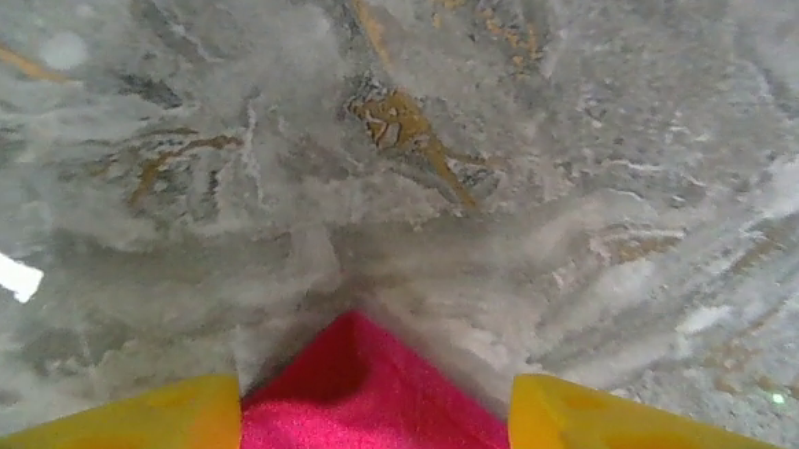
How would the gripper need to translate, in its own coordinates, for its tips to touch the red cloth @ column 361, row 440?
0.2 centimeters to the left / 1.3 centimeters down / 0.3 centimeters forward.
